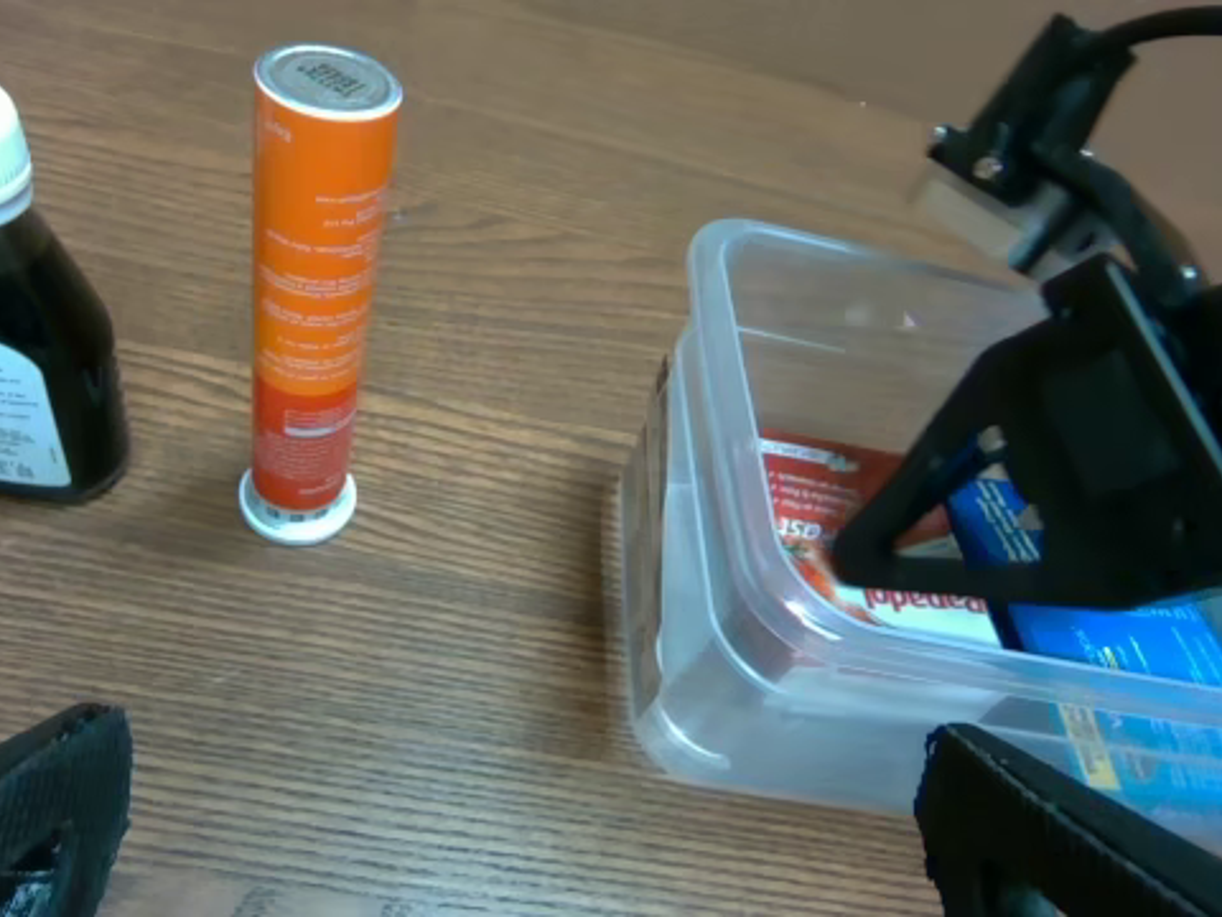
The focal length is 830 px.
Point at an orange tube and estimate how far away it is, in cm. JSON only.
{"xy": [329, 92], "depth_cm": 15.2}
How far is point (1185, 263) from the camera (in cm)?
18.1
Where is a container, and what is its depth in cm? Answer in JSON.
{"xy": [793, 699], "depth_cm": 16.1}
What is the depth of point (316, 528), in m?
0.243
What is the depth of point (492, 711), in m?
0.226
